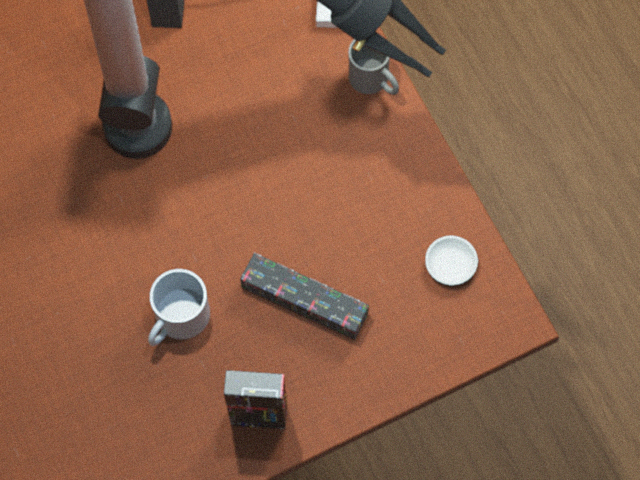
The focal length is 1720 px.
teleop here, will the bowl fit between the pads at 0.036 meters open? no
check: width of the box at pixel <304, 296> < 0.1 meters? yes
How long is the box at pixel <304, 296>, measured along its longest visible side? A rough figure will do. The span of the box at pixel <304, 296> along its longest direction is 0.2 meters.
Estimate the distance from the camera to the mug at pixel <370, 71>. A rough figure will do. The distance between the lens and the mug at pixel <370, 71> is 2.7 meters.
